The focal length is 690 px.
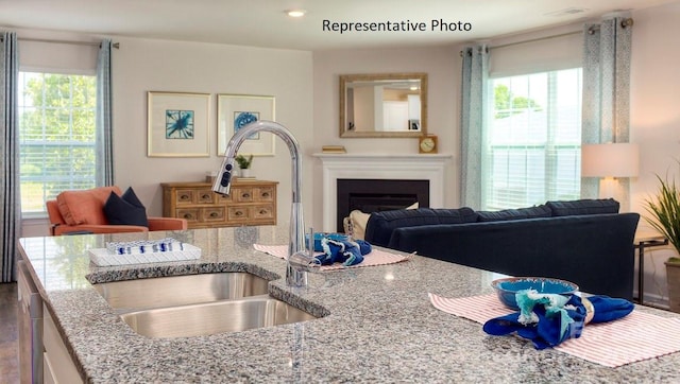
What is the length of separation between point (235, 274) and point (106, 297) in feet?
1.32

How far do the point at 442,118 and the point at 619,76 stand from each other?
92.8 inches

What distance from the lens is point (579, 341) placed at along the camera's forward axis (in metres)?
1.29

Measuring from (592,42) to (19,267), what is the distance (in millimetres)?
5417

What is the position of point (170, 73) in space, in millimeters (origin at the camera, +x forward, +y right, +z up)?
(7430, -1818, 1271)

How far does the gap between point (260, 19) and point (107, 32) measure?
171 centimetres

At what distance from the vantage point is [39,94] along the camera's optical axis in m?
6.89

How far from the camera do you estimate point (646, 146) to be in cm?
595

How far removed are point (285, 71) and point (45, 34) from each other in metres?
2.59

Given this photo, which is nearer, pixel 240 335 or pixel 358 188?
pixel 240 335

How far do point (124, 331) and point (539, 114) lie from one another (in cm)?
635

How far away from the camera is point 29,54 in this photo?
6.78 m

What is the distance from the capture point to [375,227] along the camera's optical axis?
402 cm

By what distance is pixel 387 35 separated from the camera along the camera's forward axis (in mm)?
7148

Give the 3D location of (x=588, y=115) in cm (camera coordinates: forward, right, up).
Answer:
(638, 228, 71)

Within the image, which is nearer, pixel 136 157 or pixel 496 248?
pixel 496 248

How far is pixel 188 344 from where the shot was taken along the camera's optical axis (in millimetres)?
1297

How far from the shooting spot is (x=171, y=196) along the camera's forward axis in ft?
23.0

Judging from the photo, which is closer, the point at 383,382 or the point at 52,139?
the point at 383,382

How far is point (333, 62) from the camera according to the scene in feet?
26.9

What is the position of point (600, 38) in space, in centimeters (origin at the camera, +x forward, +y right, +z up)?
(620, 234, 137)

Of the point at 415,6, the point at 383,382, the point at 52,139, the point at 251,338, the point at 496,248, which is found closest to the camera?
the point at 383,382

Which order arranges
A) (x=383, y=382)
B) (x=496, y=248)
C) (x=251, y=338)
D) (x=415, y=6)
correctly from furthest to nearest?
(x=415, y=6)
(x=496, y=248)
(x=251, y=338)
(x=383, y=382)
